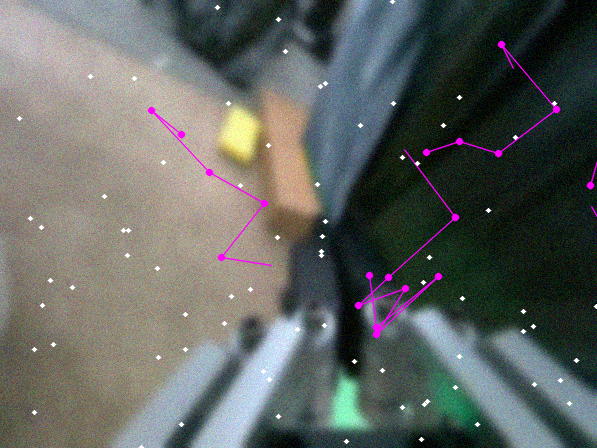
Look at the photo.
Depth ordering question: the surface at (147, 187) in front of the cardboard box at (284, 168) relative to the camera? yes
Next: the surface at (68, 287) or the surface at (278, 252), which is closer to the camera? the surface at (68, 287)
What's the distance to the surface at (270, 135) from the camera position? 25.0 inches
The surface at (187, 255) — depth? 17.6 inches
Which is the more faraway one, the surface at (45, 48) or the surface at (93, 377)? the surface at (45, 48)
